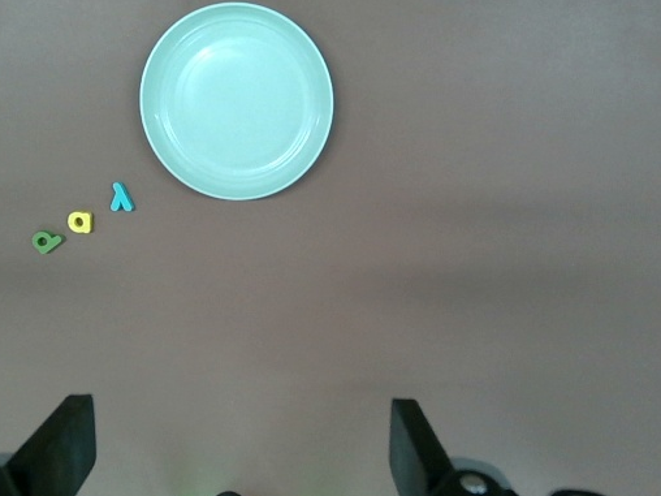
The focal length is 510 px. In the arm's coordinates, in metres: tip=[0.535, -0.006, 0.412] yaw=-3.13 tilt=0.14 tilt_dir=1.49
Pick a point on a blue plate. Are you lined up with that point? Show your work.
Blue plate: at (234, 96)
Going straight down, the gripper lands at: (270, 190)
Error right in the image ≈ -0.038 m
Error up in the image ≈ 0.097 m
Image right, in the arm's axes = (cos(yaw), sin(yaw)) = (cos(-3.13), sin(-3.13)) = (-1.000, -0.012)
Image up, in the arm's axes = (-sin(yaw), cos(yaw)) = (0.012, -1.000)
Move = error right * image right + error up * image up = -0.038 * (-1.000, -0.012) + 0.097 * (0.012, -1.000) = (0.039, -0.097) m
Target = tip + move = (0.535, -0.006) + (0.039, -0.097) = (0.574, -0.103) m
Distance to move = sqrt(0.039^2 + (-0.097)^2) = 0.105 m
Lined up (within 0.02 m)? 0.105 >= 0.02, so no
